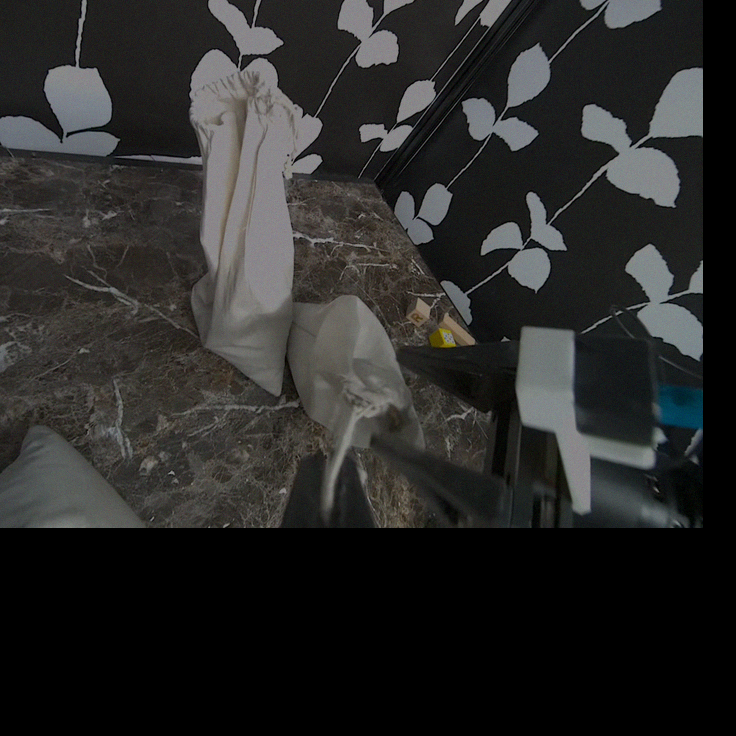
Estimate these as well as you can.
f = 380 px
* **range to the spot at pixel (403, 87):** 0.765m.
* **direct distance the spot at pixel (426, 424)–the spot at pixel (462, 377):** 0.331m.
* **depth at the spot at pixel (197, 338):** 0.438m.
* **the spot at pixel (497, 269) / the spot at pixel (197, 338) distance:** 0.626m.
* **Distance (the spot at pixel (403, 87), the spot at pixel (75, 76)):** 0.562m.
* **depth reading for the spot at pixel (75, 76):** 0.437m.
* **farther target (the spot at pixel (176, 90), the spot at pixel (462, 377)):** The spot at pixel (176, 90).
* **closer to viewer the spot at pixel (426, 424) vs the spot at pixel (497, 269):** The spot at pixel (426, 424).
